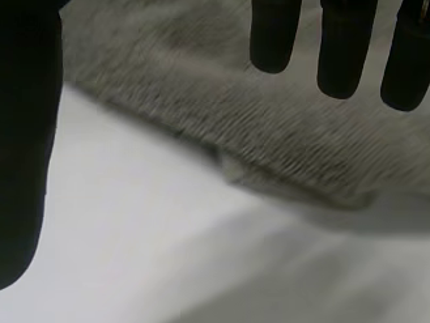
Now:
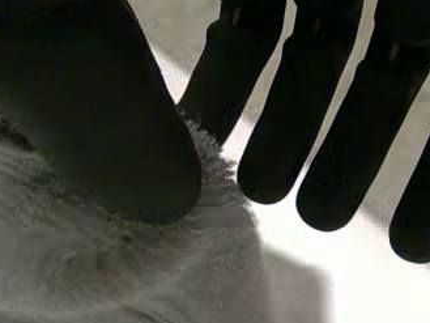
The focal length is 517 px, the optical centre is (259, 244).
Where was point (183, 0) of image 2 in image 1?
out of view
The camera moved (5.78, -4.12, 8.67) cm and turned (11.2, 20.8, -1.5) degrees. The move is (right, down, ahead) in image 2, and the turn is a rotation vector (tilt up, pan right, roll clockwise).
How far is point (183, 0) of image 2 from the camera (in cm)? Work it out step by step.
Match in image 1: out of view, so can't triangulate
Depth ≈ 71.2 cm
